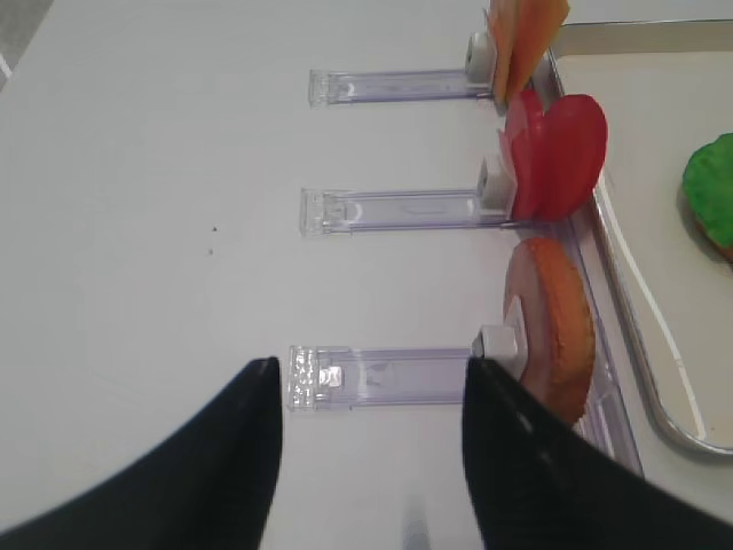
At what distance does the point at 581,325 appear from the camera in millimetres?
233

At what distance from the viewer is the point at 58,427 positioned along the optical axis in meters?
0.337

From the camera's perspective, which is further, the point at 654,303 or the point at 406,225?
the point at 406,225

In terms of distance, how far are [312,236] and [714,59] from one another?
36.9 centimetres

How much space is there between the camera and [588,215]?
37.1cm

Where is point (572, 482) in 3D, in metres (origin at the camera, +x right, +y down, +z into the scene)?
(0.026, 0.030, 0.073)

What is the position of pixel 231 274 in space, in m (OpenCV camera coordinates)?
(-0.094, 0.018, 0.389)

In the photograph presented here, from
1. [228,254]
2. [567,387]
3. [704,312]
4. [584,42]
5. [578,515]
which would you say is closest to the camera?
[578,515]

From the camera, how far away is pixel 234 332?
0.363 m

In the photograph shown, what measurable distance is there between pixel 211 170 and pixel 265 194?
0.177 ft

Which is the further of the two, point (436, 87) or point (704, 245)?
point (436, 87)

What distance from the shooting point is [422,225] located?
0.401 m

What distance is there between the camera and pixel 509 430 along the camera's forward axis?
9.0 centimetres

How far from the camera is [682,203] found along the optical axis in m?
0.384

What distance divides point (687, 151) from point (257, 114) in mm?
340

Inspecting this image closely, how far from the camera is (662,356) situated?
1.065 ft

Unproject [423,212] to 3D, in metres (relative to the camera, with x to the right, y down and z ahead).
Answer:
(0.040, -0.027, 0.407)

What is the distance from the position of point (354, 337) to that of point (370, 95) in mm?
234

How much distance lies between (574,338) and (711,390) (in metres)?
0.139

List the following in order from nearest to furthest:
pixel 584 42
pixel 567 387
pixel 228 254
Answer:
pixel 567 387 → pixel 228 254 → pixel 584 42

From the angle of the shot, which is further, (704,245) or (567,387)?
(704,245)

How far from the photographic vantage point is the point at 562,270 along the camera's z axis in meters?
0.250

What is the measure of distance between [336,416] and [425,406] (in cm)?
5.2
